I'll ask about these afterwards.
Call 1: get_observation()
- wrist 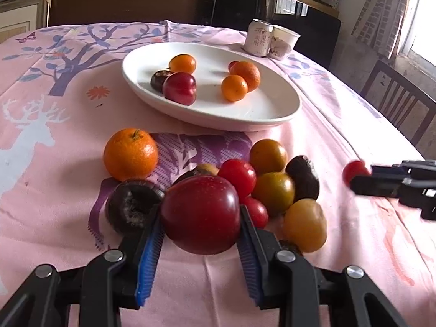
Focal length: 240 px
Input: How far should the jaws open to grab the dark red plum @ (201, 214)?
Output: The width across the dark red plum @ (201, 214) works out to 1.4 in.
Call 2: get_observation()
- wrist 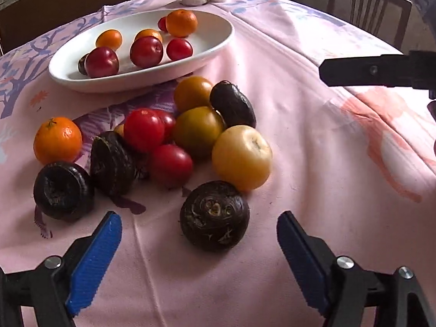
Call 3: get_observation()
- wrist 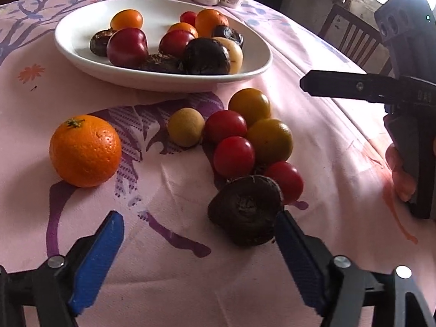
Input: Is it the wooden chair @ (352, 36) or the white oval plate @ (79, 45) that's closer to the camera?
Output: Checking the wooden chair @ (352, 36) against the white oval plate @ (79, 45), the one with less depth is the white oval plate.
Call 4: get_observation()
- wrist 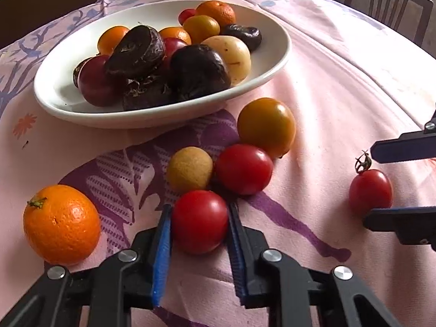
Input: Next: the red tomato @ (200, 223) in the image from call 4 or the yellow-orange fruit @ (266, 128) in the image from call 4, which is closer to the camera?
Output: Between the red tomato @ (200, 223) in the image from call 4 and the yellow-orange fruit @ (266, 128) in the image from call 4, the one closer to the camera is the red tomato.
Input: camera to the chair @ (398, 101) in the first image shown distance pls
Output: The chair @ (398, 101) in the first image shown sits 28.1 in from the camera.
